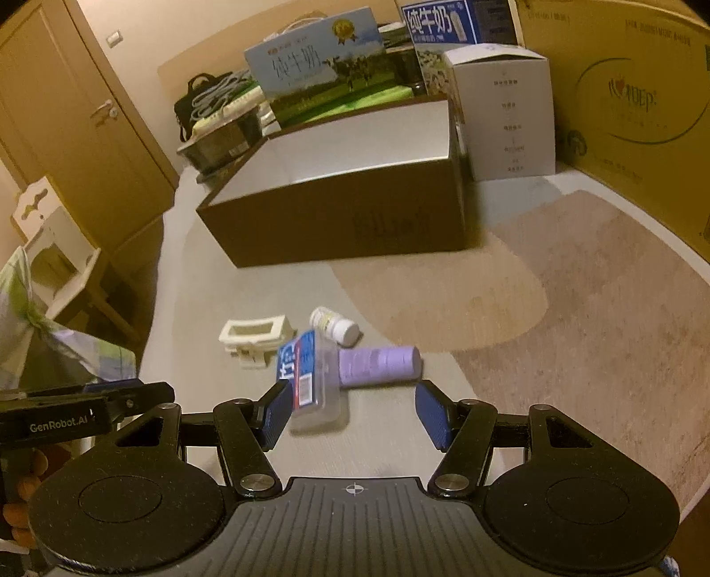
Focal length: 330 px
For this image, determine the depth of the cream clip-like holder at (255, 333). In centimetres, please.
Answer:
36
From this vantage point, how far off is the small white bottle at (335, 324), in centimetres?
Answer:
32
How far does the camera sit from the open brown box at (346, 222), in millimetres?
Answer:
371
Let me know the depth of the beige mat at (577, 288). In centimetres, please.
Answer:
28
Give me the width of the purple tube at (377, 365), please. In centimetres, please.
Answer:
3
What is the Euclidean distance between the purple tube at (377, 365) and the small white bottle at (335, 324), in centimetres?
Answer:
7
